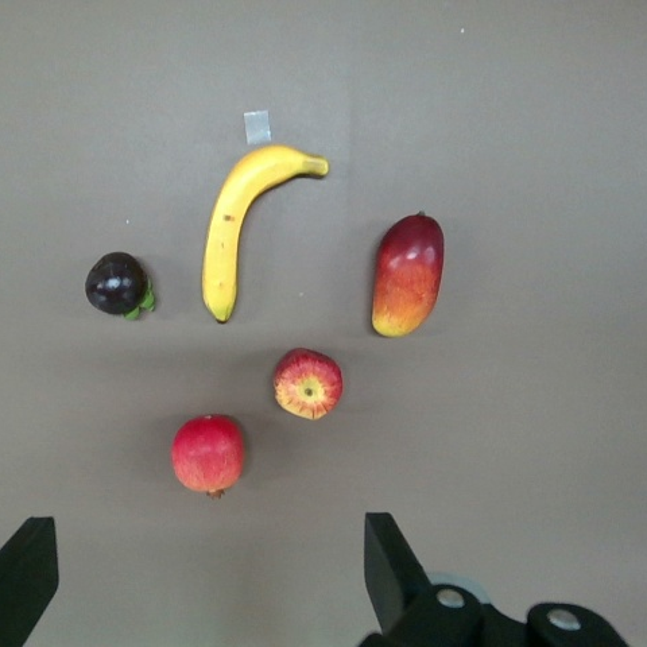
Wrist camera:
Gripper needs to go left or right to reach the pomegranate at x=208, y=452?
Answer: Left.
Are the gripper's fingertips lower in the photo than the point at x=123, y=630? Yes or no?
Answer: No.
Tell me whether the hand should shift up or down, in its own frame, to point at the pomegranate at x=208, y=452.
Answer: Down.
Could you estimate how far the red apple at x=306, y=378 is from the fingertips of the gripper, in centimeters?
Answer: 34.5 centimeters.
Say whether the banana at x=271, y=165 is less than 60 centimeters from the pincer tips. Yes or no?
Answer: Yes.
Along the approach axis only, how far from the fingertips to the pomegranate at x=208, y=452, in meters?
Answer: 0.349 meters.
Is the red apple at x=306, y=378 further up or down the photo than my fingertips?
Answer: Up.
